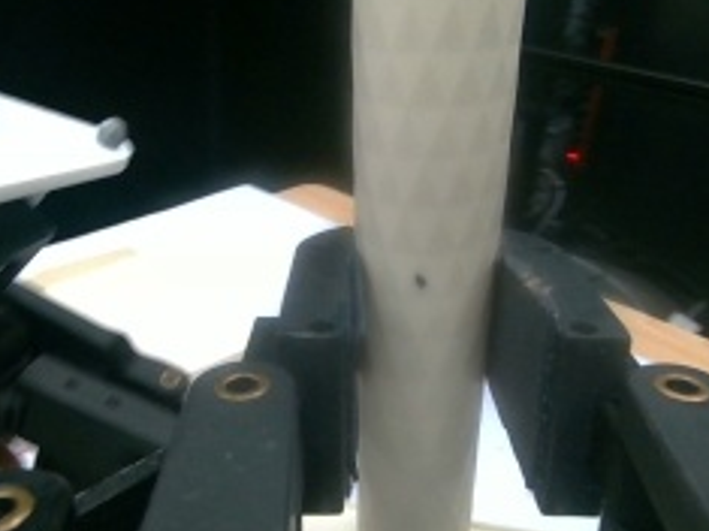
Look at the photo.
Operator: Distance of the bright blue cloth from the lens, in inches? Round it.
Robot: not in view
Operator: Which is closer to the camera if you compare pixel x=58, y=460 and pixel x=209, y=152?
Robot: pixel x=58, y=460
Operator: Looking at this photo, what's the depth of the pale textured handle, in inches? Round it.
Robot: 3
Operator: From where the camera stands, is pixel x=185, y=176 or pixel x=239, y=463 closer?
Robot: pixel x=239, y=463
